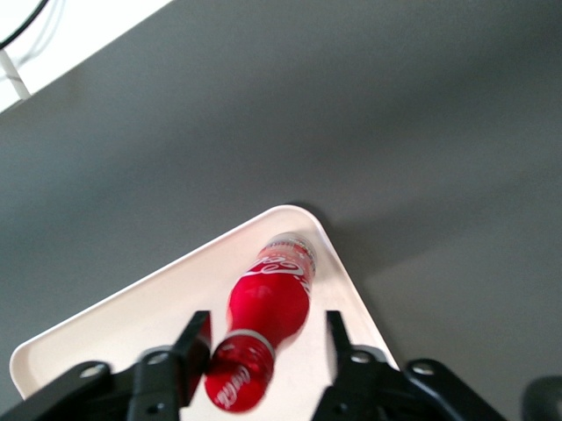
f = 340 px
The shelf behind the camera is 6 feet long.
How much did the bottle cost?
I can't tell from the photo.
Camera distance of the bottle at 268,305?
167 millimetres
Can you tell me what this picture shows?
A red-labelled bottle lies on a pale tray on a grey surface, with the black jaws of a gripper on either side of its near end.
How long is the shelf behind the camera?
The shelf behind the camera is 6 feet long.
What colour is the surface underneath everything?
The surface is grey.
